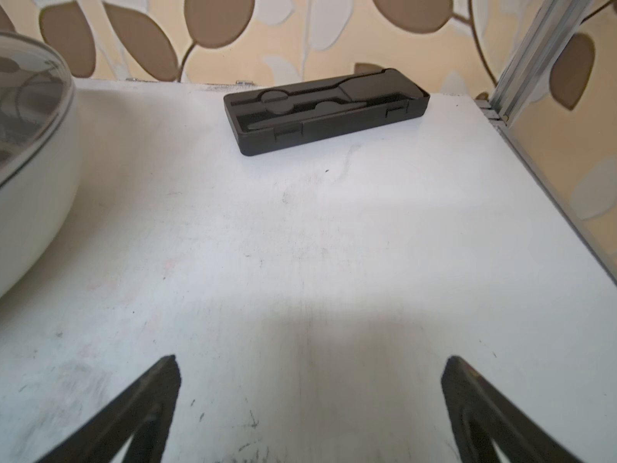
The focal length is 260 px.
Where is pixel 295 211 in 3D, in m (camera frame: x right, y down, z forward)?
(-0.011, -0.017, 0.230)

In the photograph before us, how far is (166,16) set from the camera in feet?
1.123

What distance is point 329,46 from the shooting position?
0.377 m

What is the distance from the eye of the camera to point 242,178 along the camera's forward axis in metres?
0.253

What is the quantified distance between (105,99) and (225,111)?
174 mm

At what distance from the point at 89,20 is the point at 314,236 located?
417 millimetres

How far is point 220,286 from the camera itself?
0.184 metres

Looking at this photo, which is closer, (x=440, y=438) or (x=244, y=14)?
(x=440, y=438)

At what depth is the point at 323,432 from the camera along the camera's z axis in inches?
5.48

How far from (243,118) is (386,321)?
0.782 ft

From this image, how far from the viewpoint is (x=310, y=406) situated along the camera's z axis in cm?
14.6

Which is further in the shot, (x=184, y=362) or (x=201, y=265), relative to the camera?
(x=201, y=265)

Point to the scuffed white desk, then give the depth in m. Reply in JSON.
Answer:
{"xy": [334, 240], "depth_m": 0.213}

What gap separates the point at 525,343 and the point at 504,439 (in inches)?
5.70

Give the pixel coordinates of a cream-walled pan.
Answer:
(5, 224)

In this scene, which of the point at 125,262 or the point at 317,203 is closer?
the point at 125,262

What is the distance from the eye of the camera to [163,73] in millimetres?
387

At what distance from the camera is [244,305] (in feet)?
0.581

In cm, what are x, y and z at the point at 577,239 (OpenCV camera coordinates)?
(24.5, 0.7, 23.7)

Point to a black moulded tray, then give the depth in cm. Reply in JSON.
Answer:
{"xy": [326, 112], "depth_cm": 28.8}
